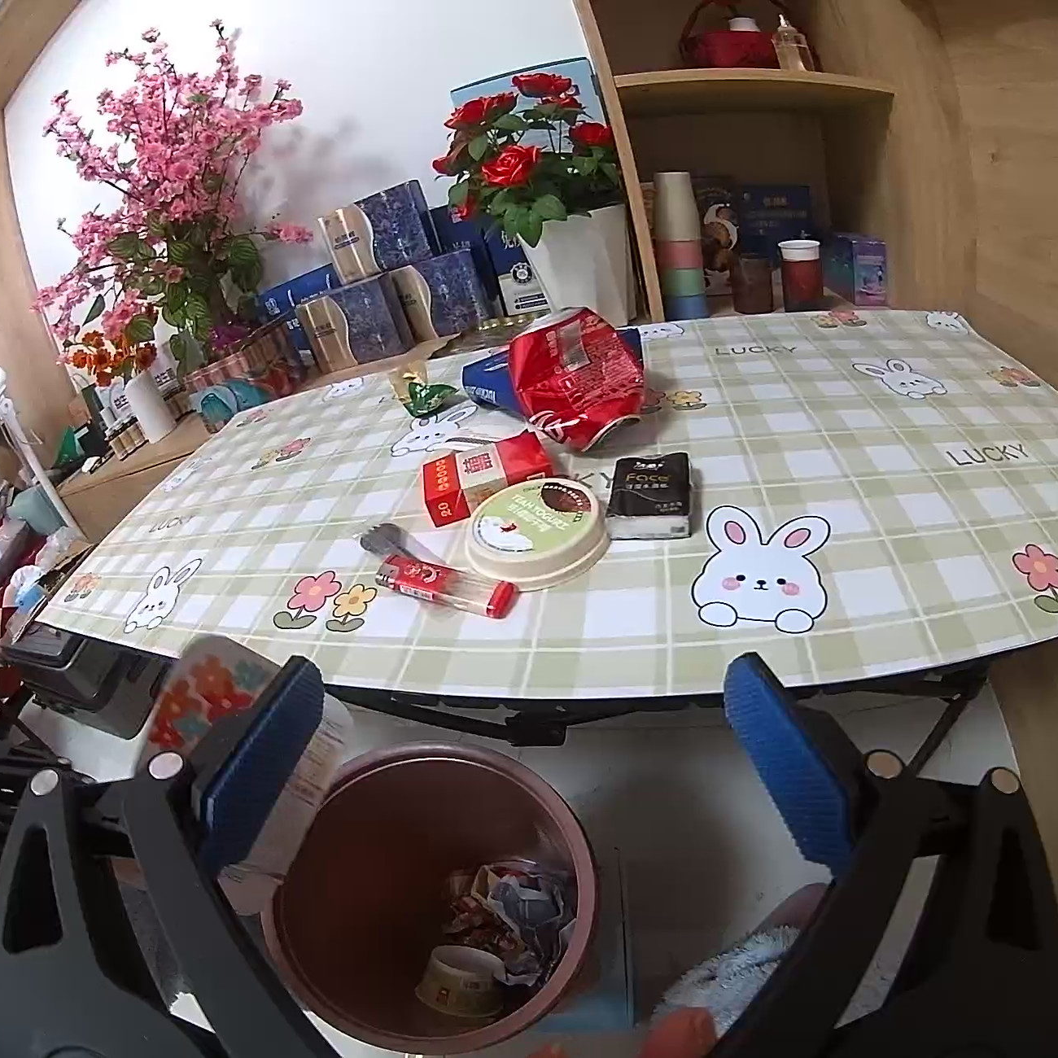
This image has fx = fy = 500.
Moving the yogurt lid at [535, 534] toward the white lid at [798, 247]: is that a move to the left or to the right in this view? right
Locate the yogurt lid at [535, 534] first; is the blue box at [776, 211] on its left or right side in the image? right
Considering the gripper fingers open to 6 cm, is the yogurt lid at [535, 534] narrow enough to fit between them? no
